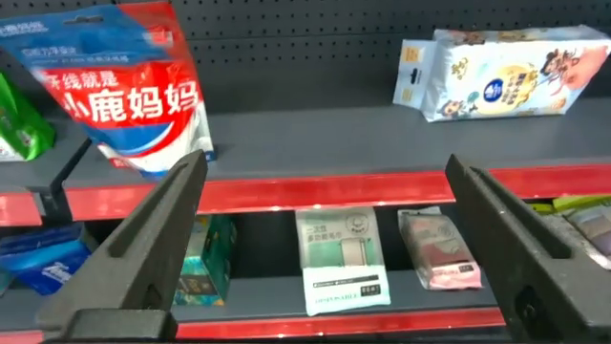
* **further back: the red-and-white bag seen at 115,86 or the point at 23,76:** the point at 23,76
* **d_depth(the point at 206,281, the point at 487,196):** 48.0 cm
* **the point at 38,161 camera distance:** 39.4 cm
